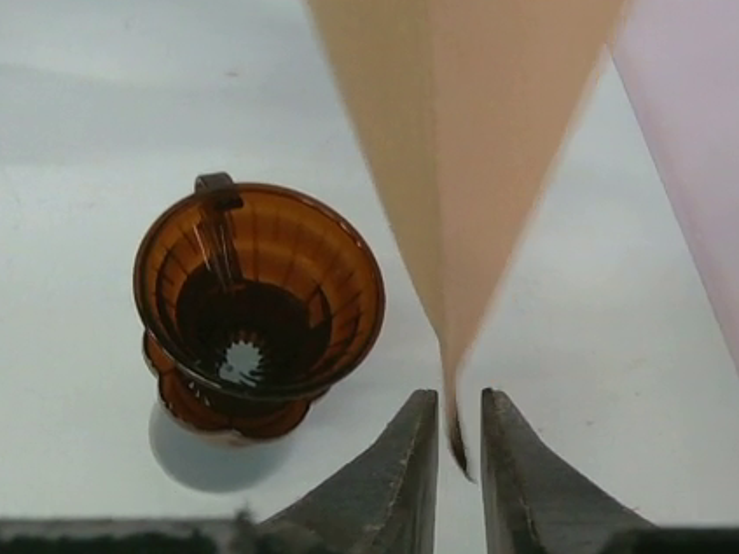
how far do the fingers have to go forward to get to the paper at <465, 18>
Measure in cm. Answer: Approx. 4.9 centimetres.
